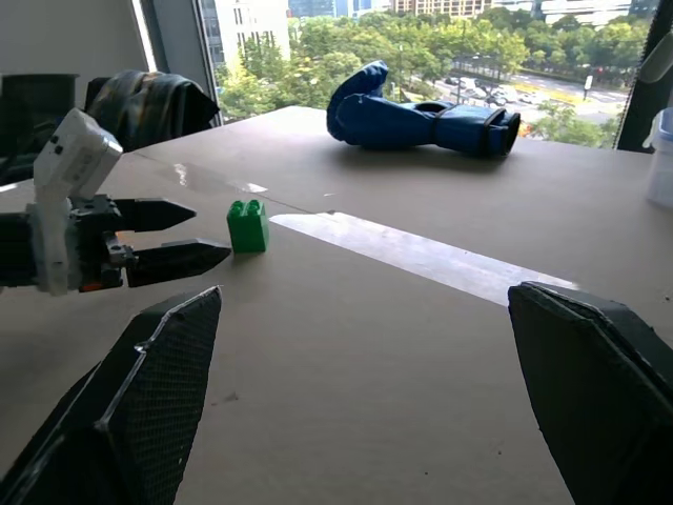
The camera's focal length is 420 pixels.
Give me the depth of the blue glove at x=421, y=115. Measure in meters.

I'd estimate 0.589 m.

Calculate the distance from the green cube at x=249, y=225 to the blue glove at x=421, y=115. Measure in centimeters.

They're about 33.8 cm apart.

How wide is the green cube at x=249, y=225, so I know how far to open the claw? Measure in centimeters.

3.6 cm or so.

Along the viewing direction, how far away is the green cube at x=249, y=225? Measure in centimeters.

Somewhere near 38.1 cm.

